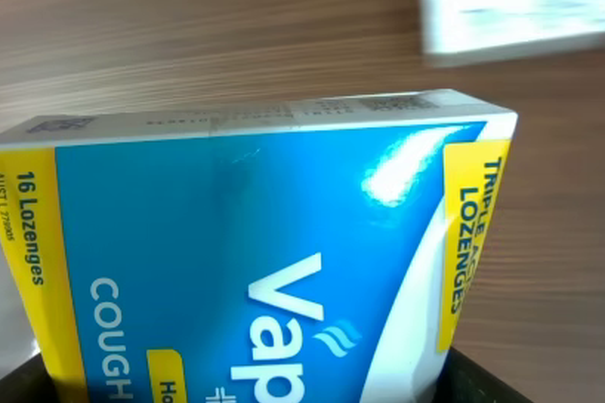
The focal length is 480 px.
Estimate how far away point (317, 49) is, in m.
0.285
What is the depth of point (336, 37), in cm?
28.2
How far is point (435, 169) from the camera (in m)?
0.068
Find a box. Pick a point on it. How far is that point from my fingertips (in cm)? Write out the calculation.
Where the fingertips would meet: pixel (262, 364), depth ≈ 9.5 cm
Box: pixel (243, 243), depth ≈ 7.0 cm
Ahead = object depth - fingertip depth = 7.0 - 9.5 = -2.5 cm
Right of the fingertips ≈ -0.3 cm
Down from the fingertips ≈ -2.7 cm
Distance = √(ahead² + right² + down²) = √((-2.5)² + (-0.3)² + (-2.7)²) = 3.7 cm
